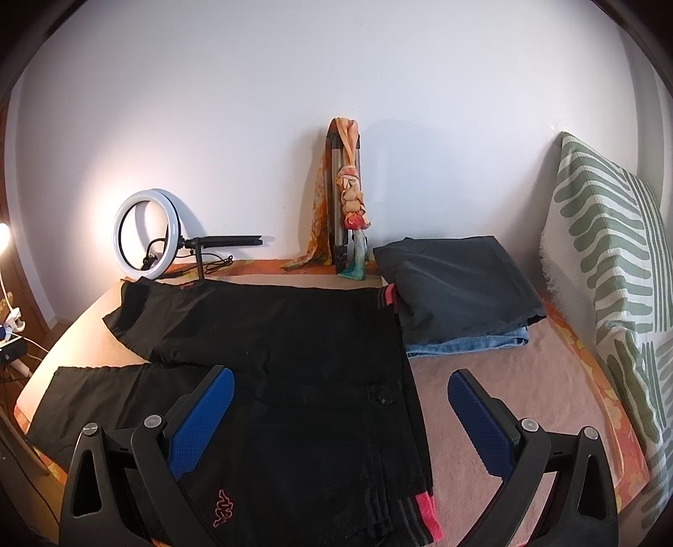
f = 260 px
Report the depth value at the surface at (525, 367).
31.2 cm.
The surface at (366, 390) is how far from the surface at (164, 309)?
42.6 cm.
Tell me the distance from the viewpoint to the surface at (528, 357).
32.6 cm.
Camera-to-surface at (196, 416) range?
7.3 cm.
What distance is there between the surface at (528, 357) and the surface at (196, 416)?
44.1 cm.
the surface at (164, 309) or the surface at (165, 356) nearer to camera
The surface at (165, 356).
